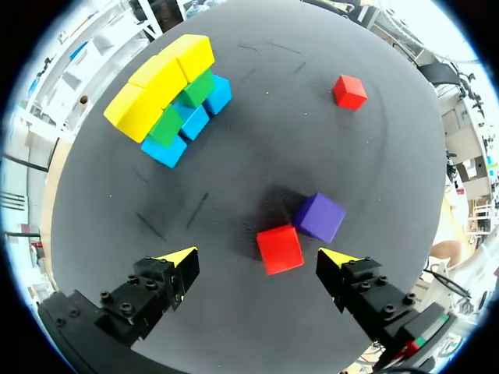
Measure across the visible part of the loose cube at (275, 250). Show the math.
True size ≈ 3.0 cm
Edge pixels: (260, 255), (299, 243)
Size in pixels = √((299 − 260)² + (255 − 243)²) = 41 px
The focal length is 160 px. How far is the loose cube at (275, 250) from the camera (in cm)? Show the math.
Depth = focal length × true size ÷ size in pixels = 160 × 3.0 ÷ 41 = 11.7 cm
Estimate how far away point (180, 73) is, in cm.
8.6
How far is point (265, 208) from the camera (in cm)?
14.9
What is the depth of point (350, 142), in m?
0.158
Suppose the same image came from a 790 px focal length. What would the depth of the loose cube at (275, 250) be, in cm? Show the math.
Depth = focal length × true size ÷ size in pixels = 790 × 3.0 ÷ 41 = 57.8 cm
